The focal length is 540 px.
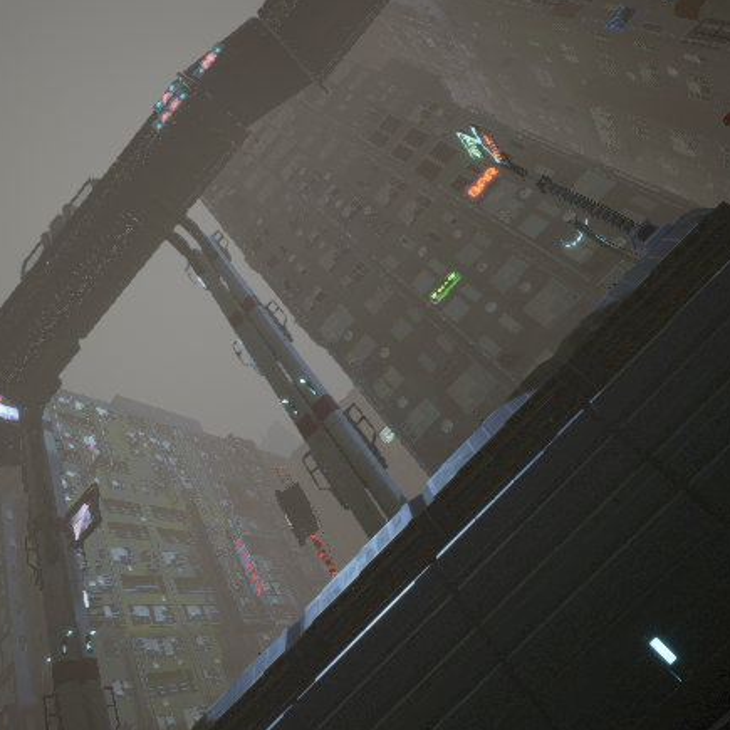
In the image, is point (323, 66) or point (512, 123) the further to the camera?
point (512, 123)

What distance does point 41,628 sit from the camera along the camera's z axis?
139 ft

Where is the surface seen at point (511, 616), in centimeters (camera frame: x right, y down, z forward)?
(356, 614, 1415)

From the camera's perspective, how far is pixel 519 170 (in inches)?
786

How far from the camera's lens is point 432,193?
3504cm

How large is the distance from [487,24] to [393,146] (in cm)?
1236

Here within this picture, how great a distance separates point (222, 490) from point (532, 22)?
62699mm

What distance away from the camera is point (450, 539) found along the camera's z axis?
16.0 m

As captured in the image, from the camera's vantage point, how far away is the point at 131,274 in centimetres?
3731

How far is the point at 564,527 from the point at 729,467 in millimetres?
3879

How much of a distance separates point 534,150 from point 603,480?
24.2 m

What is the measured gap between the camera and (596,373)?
600 inches

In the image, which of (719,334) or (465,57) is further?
(465,57)

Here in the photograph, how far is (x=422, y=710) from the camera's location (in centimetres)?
1461

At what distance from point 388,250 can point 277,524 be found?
160 feet

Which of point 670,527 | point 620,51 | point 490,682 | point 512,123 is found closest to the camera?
point 670,527

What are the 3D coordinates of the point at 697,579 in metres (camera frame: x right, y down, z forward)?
(7.19, 4.59, 12.61)

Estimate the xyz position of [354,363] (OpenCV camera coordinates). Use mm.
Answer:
(-688, -229, 32261)

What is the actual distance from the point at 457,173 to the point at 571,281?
10025 mm

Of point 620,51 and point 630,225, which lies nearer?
point 630,225

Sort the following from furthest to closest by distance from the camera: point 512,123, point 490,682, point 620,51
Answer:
point 512,123 → point 620,51 → point 490,682

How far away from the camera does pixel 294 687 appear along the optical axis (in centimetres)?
1744

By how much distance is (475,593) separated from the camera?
14762 millimetres
